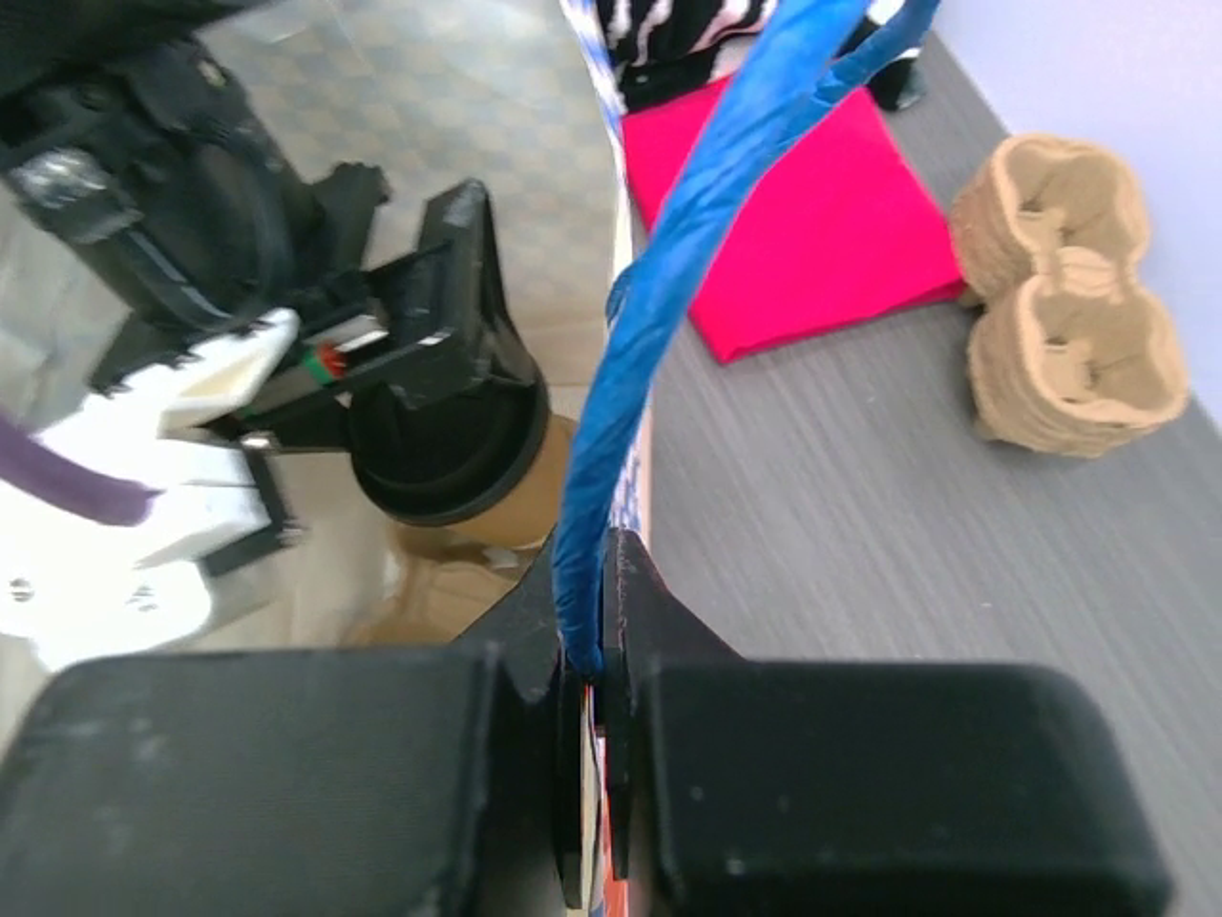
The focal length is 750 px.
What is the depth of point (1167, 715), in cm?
47.8
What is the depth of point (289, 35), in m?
0.249
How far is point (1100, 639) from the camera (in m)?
0.489
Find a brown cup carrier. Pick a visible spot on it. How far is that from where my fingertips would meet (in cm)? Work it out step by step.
Where the fingertips would meet: at (599, 548), depth: about 14.9 cm
Brown cup carrier: at (1075, 362), depth: about 49.7 cm
Forward = object depth - fingertip depth = 49.7 - 14.9 = 34.8 cm
Right of the fingertips: about 31.3 cm
Down from the fingertips: about -8.2 cm
Distance = sqrt(forward^2 + right^2 + down^2) = sqrt(34.8^2 + 31.3^2 + (-8.2)^2) = 47.5 cm
